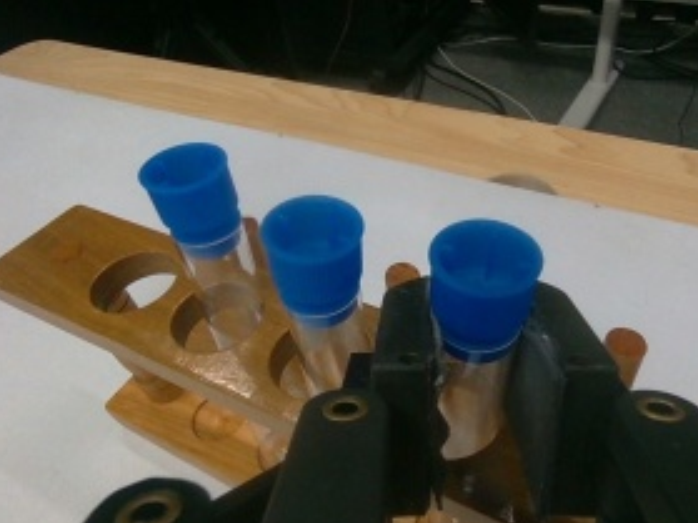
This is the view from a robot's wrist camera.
Compute the real length of the blue cap at (486, 256).
It's about 1.9 cm long.

For my lab report, what is the width of the blue cap at (486, 256)?
My estimate is 1.3 cm.

Depth estimate for the blue-capped test tube at (183, 178), please.
Close to 10.4 cm.

how far between the blue cap at (486, 256) and the blue-capped test tube at (183, 178)
Looks like 6.6 cm.

